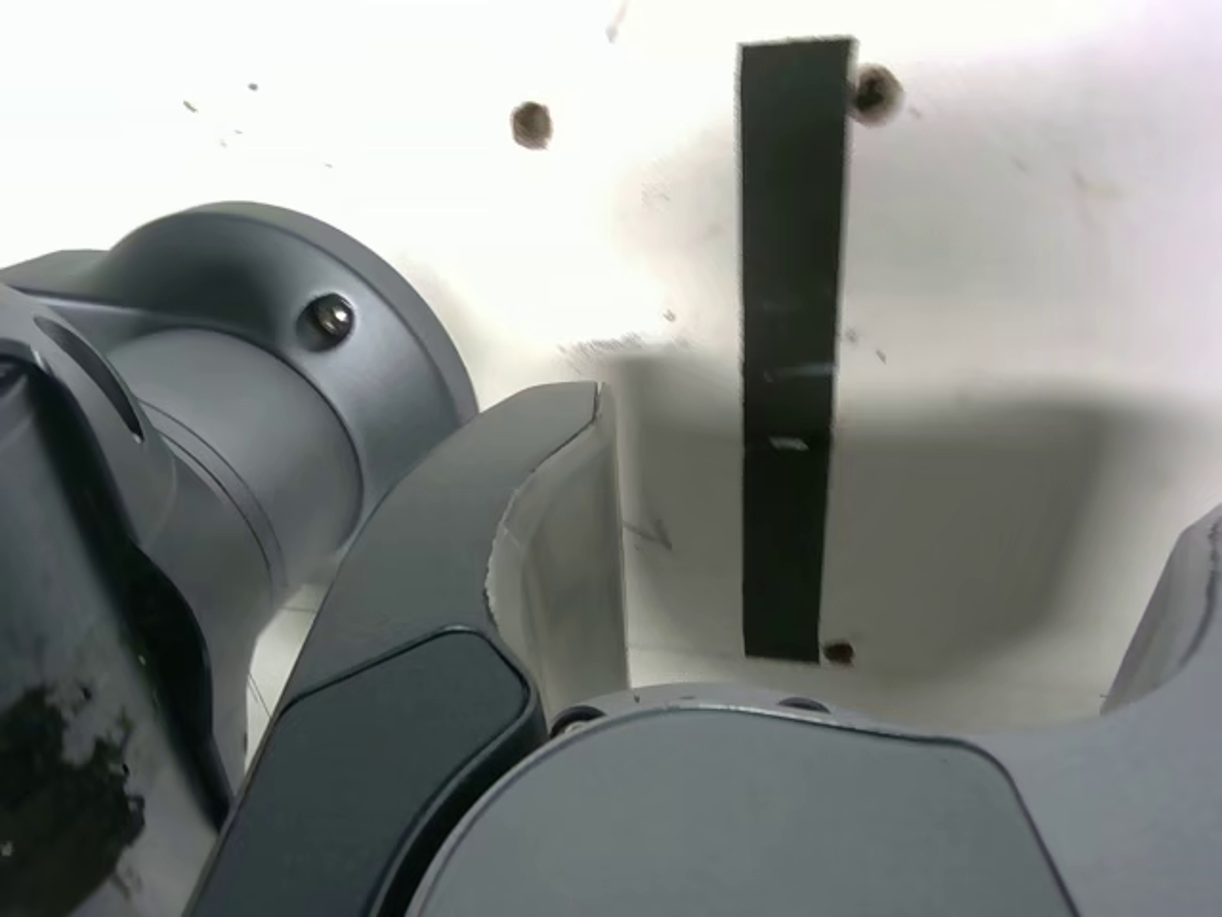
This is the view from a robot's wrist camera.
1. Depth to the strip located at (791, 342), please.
Approx. 15.8cm.
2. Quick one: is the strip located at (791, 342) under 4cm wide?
Yes.
